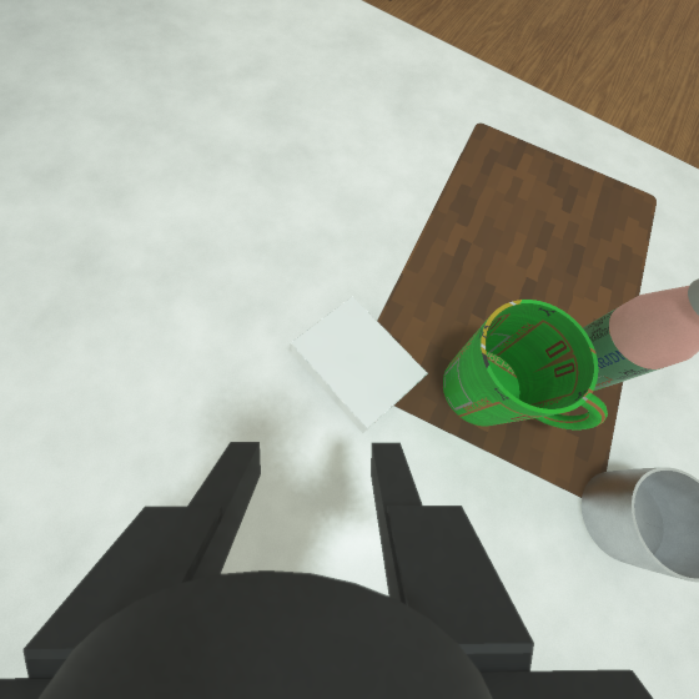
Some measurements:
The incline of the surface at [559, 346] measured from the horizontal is 86 degrees.
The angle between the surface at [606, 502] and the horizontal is 89 degrees.
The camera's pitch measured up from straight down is 21 degrees.
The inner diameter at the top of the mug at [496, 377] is 0.07 metres.
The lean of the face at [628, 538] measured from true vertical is 0 degrees.
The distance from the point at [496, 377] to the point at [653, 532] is 0.19 metres.
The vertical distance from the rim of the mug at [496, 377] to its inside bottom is 0.08 metres.
